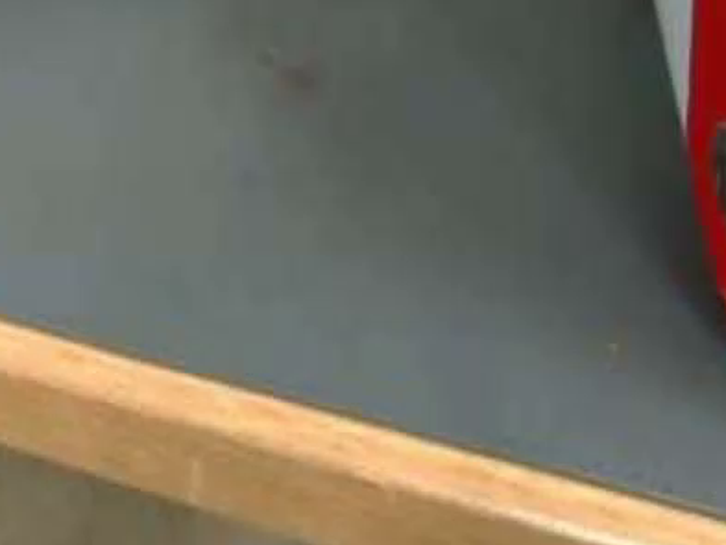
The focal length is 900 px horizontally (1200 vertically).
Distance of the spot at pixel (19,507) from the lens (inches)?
46 inches
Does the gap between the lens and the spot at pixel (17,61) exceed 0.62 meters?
no
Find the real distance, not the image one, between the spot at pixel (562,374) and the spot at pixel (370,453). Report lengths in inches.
2 inches
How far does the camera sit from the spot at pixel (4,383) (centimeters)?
23 centimeters
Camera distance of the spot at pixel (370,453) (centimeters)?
22 centimeters
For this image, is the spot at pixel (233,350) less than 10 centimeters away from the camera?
no
